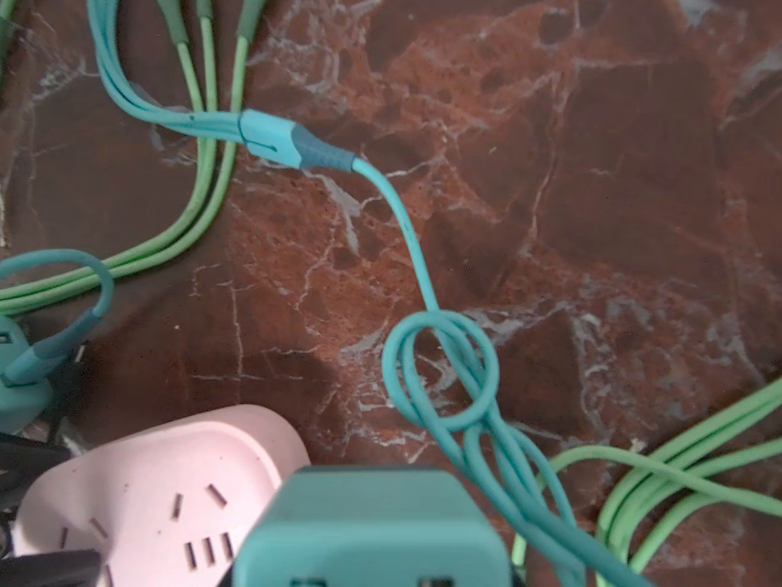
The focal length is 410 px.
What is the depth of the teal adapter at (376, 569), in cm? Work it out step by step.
Physical size ≈ 3.9 cm
Edge pixels: (233, 569), (510, 569)
Apparent size = 510 - 233 = 277 px
Distance = focal length · physical size / apparent size = 410 · 3.9 / 277 = 5.8 cm
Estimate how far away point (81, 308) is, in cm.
16.7
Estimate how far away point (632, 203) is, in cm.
13.5
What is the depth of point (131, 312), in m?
0.163
